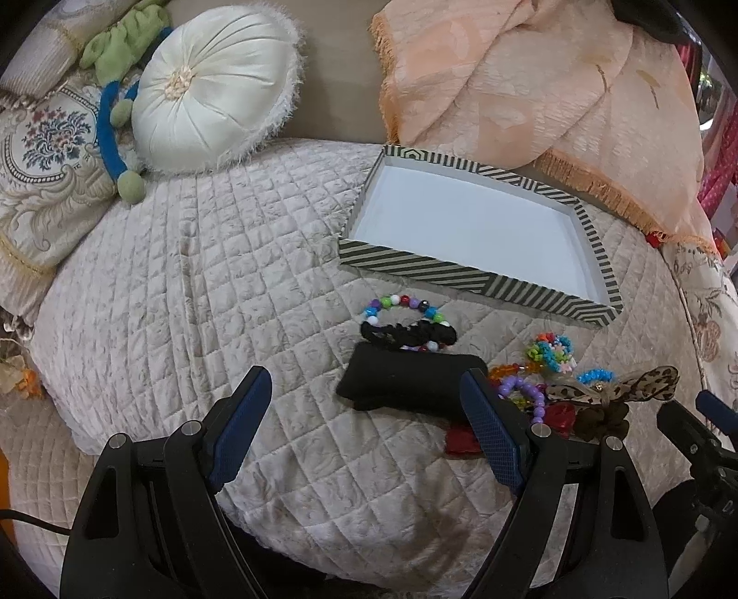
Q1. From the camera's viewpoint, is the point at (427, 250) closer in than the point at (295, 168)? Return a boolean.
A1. true

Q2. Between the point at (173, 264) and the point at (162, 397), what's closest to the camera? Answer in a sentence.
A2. The point at (162, 397) is closer.

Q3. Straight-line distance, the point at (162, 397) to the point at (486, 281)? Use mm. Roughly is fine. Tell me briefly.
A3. Approximately 322mm.

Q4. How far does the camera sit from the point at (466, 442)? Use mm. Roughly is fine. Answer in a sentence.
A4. Its depth is about 175mm.

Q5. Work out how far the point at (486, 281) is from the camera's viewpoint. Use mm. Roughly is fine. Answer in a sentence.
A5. Its depth is about 252mm.

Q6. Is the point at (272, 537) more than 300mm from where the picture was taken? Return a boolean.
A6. false

